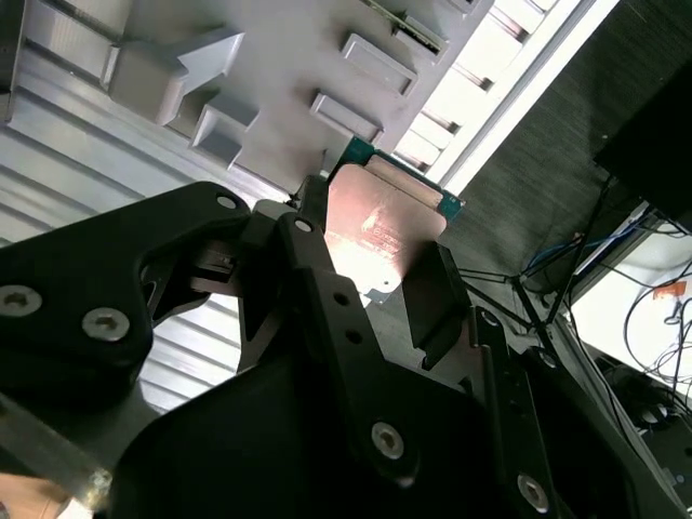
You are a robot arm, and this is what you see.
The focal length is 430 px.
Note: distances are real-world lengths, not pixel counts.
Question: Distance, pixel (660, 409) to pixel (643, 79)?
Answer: around 1.301 metres

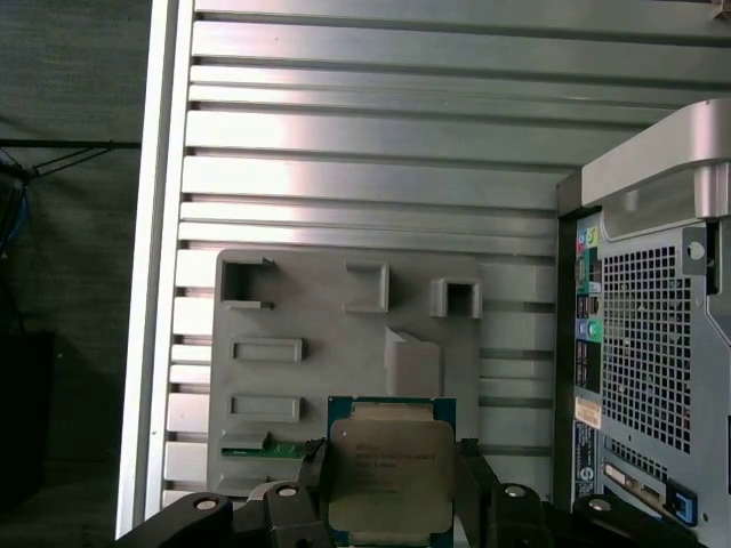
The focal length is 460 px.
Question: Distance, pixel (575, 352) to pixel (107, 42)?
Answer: around 1.449 metres

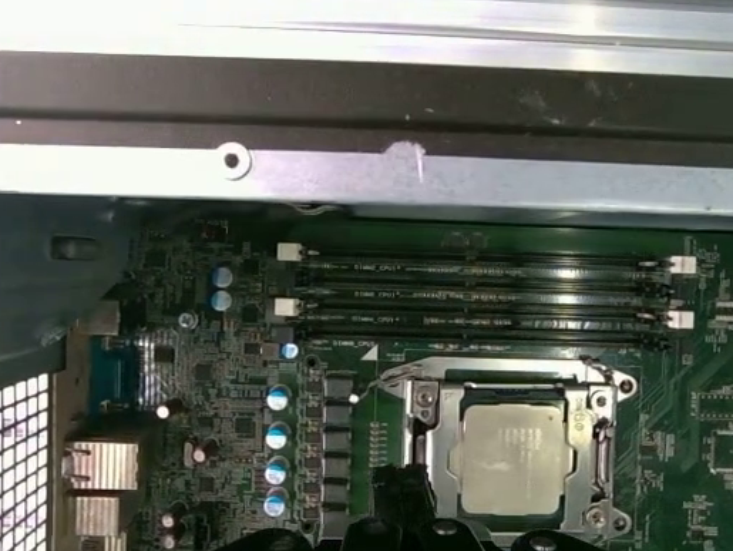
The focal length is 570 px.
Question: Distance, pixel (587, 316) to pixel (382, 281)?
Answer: around 0.083 metres

